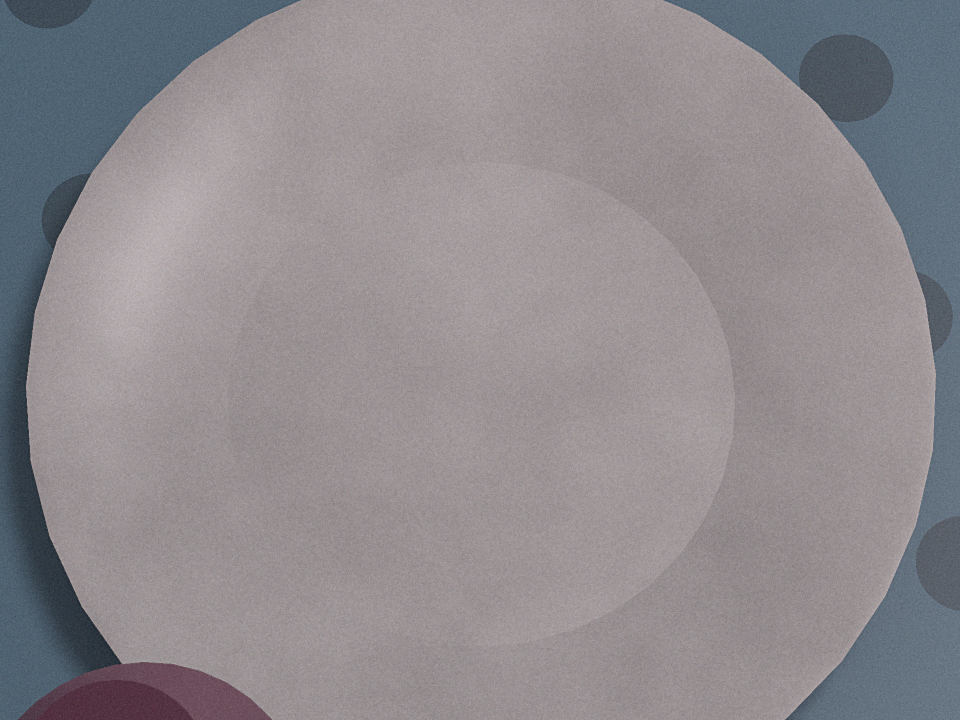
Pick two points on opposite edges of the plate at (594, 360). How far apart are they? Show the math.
Physical size ≈ 18.1 cm
Opposite edges: (29, 360), (933, 360)
Size in the image = 933 − 29 = 904 px
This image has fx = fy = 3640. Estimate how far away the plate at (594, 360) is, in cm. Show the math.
Distance from the camera = focal length × physical size ÷ size in the image = 3640 × 18.1 ÷ 904 = 72.9 cm
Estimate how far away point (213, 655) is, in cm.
71.5
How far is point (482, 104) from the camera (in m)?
0.755
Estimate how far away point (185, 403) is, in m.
0.737
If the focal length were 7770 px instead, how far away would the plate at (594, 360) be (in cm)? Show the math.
Distance from the camera = focal length × physical size ÷ size in the image = 7770 × 18.1 ÷ 904 = 155.6 cm
